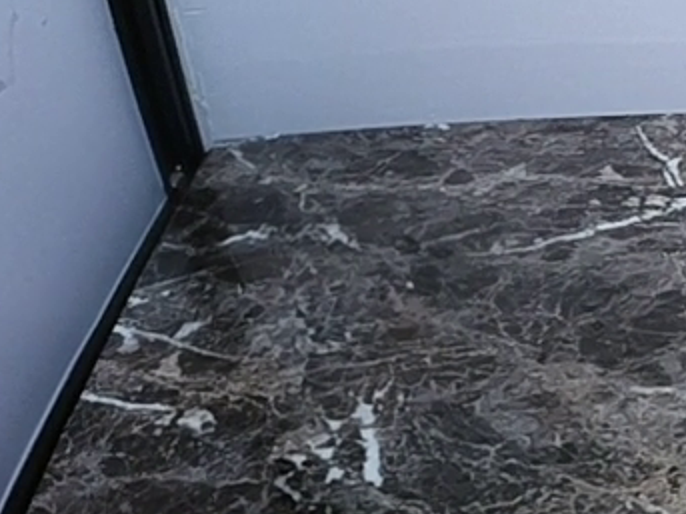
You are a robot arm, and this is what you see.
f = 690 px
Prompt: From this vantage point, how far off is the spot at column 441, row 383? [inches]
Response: 10.4 in

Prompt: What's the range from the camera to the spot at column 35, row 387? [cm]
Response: 32.4 cm

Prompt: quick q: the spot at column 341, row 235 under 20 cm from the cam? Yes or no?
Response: no

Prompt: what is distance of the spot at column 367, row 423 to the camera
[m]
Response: 0.254 m

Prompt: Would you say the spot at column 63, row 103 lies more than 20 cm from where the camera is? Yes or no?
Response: yes

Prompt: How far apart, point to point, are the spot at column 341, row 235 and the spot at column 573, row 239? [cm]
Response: 11.7 cm

